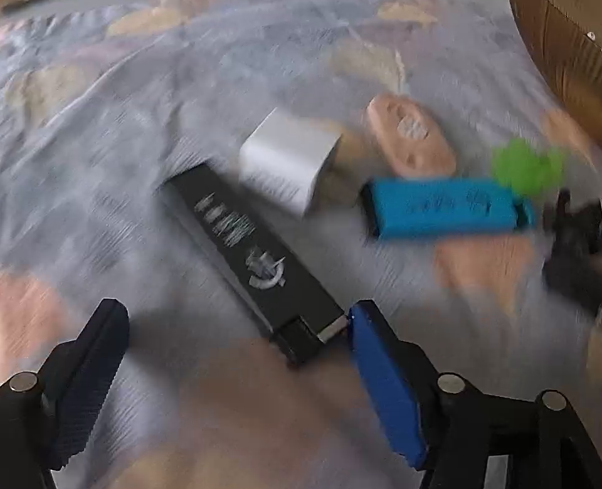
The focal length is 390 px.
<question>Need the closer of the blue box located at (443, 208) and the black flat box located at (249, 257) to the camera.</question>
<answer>The black flat box.</answer>
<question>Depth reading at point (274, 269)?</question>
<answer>124 millimeters.</answer>
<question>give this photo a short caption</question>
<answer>small objects scattered on a patterned cloth</answer>
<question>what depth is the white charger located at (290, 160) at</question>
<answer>130 millimeters.</answer>
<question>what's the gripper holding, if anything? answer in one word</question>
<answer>nothing</answer>
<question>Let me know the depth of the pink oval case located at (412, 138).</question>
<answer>166 millimeters.</answer>
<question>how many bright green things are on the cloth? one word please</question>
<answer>one</answer>
